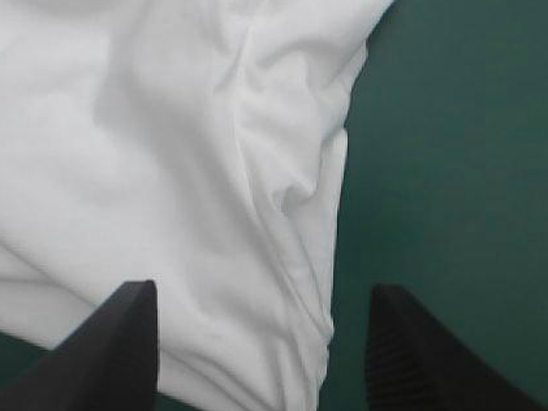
The point at (366, 7) is how far from the camera (centimeters)? Leave out the unit.
28.1

Is the T-shirt located at (76, 99) more distant from the camera than 14 centimetres? Reply YES or NO.
YES

Find which of the point at (134, 126) and the point at (440, 346) lies farther from the camera.
point at (134, 126)

How far is the point at (499, 174) to the T-shirt located at (76, 99) (centimeters)? Leave out the unit.
19.7

What's the depth of the point at (289, 116) in this frame (centimeters)? Leave out the unit.
29.1

What's the z-distance of the point at (253, 402) from the camera (centimeters)? Leave out the unit.
29.6

How distant is the point at (493, 362) from the point at (440, 346) (centimeters)? Leave out the unit.
21.8

